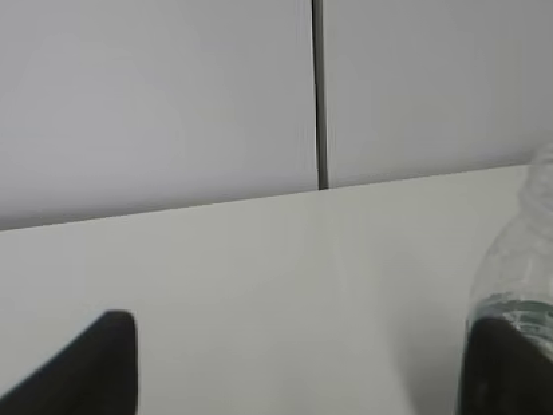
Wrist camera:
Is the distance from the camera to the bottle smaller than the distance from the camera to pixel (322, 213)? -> Yes
